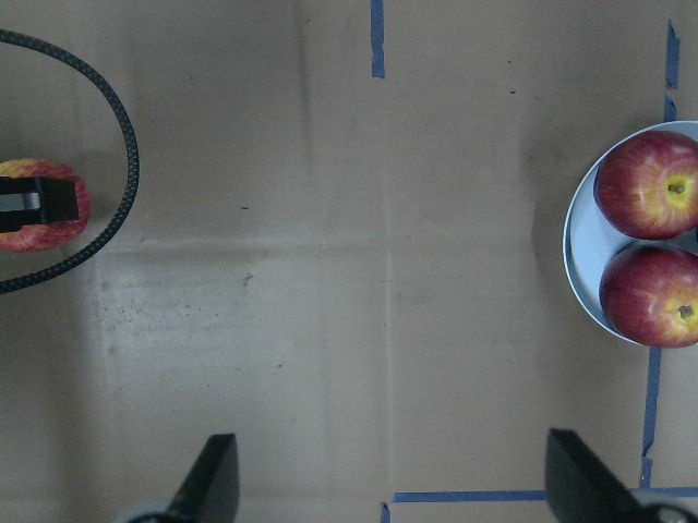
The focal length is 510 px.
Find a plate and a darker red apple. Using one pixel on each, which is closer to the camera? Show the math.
Plate: pixel (592, 240), depth ≈ 41.0 cm
Darker red apple: pixel (648, 293), depth ≈ 36.2 cm
Depths: 36.2 < 41.0
Closer to the camera: darker red apple
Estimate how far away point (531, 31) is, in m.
0.395
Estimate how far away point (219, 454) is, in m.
0.131
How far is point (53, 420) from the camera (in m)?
0.455
